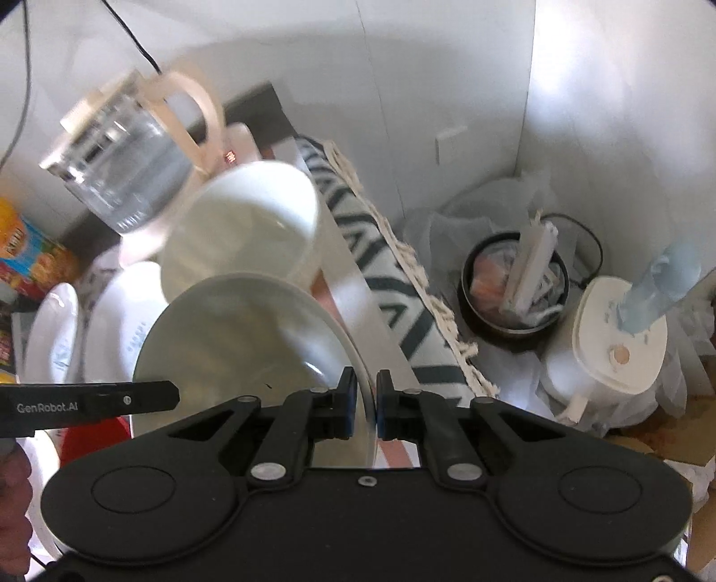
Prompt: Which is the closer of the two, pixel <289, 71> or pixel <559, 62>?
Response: Pixel <289, 71>

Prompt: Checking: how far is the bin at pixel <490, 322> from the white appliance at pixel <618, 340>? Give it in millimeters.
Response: 264 mm

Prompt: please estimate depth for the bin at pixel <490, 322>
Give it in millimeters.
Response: 638 mm

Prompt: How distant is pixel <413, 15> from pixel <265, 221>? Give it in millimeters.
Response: 433 mm

